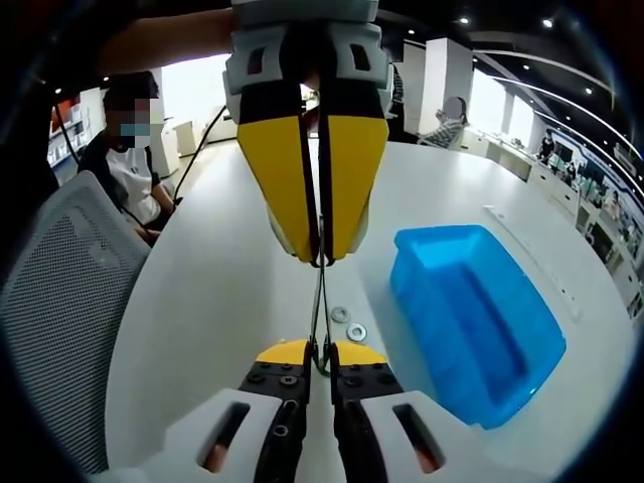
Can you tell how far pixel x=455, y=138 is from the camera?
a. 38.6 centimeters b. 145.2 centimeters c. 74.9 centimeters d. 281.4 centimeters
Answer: b
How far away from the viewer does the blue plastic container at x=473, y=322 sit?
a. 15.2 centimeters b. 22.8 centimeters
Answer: a
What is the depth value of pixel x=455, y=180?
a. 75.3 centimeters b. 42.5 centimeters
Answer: b
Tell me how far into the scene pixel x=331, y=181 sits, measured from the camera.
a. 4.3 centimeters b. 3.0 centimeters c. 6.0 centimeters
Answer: c
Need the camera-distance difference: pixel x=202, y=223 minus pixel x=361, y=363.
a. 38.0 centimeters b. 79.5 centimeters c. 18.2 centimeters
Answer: c
